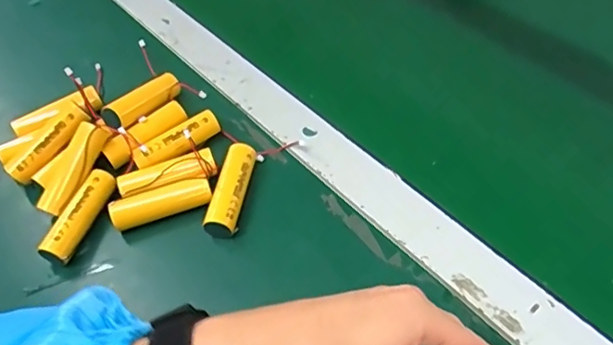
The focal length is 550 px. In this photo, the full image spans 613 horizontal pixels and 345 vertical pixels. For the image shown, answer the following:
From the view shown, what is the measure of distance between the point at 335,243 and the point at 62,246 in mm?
188

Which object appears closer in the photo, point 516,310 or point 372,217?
point 516,310

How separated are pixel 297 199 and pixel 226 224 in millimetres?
57

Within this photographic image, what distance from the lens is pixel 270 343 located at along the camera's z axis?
0.239 meters

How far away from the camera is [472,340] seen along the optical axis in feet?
0.891

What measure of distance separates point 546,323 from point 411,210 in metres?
0.113

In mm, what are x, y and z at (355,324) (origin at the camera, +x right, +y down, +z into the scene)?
(21, 66, 240)

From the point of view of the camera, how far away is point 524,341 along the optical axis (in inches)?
12.92

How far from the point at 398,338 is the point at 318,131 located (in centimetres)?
23.2

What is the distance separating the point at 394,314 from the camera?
0.248m

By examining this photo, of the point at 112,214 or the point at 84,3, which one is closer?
the point at 112,214

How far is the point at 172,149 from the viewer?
0.422m

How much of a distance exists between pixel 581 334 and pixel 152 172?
30.7 centimetres

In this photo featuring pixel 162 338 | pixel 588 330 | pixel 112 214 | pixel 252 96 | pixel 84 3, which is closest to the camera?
pixel 162 338

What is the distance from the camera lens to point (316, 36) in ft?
4.645

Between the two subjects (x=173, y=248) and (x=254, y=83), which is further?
(x=254, y=83)

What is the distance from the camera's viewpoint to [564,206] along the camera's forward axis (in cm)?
86.4

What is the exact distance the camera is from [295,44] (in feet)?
4.741

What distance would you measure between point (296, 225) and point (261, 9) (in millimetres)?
1128

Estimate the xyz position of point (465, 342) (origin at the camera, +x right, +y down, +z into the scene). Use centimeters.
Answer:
(7.8, 8.3, 26.9)

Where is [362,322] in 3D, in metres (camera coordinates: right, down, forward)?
(0.025, 0.066, 0.241)

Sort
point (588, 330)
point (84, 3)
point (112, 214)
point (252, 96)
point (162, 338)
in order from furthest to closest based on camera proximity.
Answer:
point (84, 3), point (252, 96), point (112, 214), point (588, 330), point (162, 338)

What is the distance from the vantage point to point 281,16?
4.647 ft
